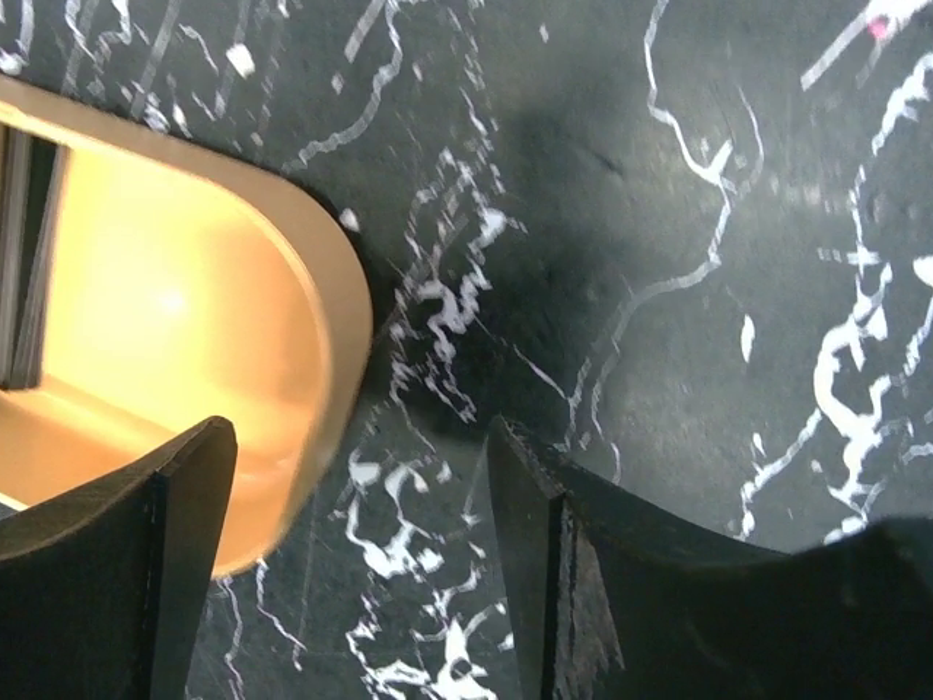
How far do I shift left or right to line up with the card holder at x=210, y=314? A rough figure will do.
0.04 metres left or so.
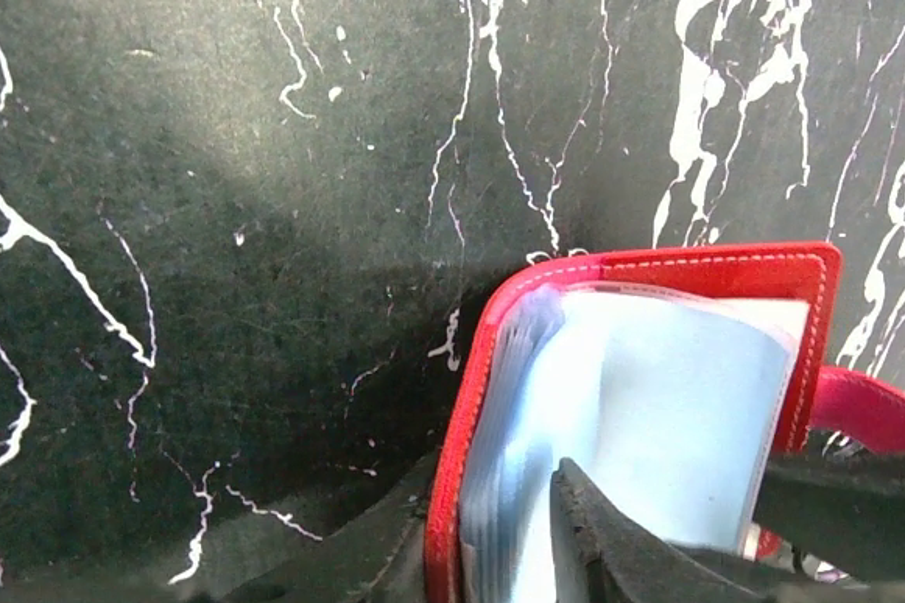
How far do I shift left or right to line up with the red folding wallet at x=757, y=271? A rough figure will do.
0.06 metres right or so.
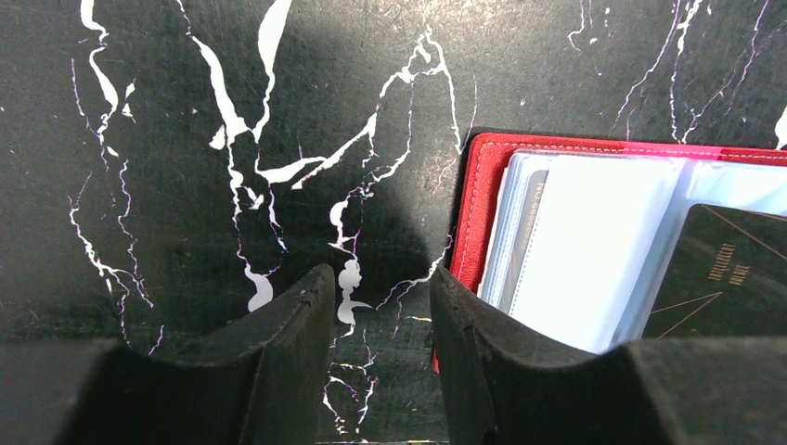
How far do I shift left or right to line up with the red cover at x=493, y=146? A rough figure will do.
0.04 metres right or so.
